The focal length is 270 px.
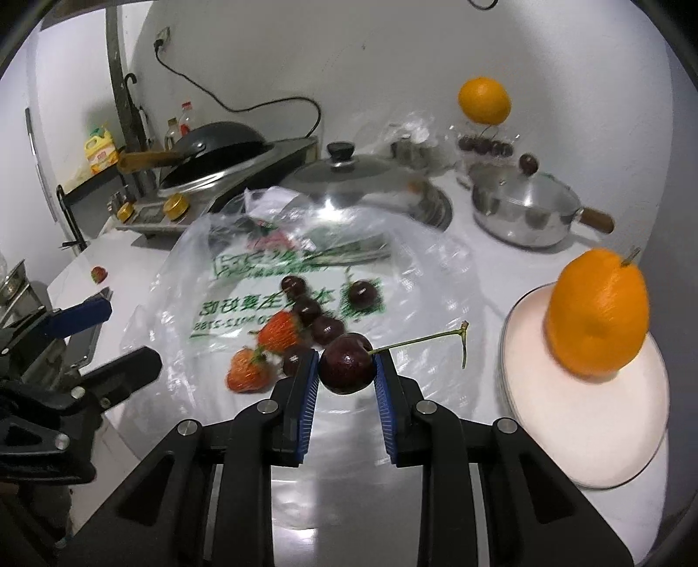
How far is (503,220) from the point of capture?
279 millimetres

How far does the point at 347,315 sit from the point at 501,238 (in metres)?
0.224

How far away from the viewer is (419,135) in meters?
0.423

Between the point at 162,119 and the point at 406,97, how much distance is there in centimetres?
92.2

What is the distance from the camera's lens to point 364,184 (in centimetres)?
32.8

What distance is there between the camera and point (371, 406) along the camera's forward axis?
0.172m

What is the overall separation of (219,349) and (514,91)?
0.680 metres

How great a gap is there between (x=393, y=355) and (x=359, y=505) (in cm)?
10.9

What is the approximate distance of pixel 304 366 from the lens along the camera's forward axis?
0.344 ft

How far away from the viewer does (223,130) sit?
19.28 inches

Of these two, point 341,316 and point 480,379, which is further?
point 341,316

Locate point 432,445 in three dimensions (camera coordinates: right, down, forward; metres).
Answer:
(0.023, 0.043, 0.060)

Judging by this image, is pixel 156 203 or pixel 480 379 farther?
pixel 156 203

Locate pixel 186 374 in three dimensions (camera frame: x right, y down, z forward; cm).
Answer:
(-13.7, 7.6, 19.2)

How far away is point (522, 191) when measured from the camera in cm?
29.3

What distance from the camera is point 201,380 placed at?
197mm

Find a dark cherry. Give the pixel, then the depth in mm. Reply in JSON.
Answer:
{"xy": [348, 364], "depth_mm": 108}

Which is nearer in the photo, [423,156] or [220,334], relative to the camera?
[220,334]
